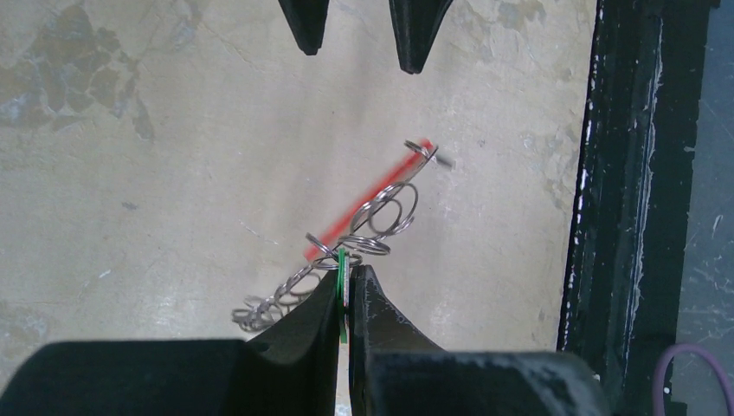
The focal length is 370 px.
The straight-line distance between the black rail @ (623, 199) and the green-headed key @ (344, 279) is 33.1 cm.
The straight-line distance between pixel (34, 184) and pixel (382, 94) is 27.5 cm.
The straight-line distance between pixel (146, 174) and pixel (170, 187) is 2.0 cm.
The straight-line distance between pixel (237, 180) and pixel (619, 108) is 35.3 cm.
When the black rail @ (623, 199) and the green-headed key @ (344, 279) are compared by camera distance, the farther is the black rail.
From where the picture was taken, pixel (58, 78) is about 28.0 cm away.
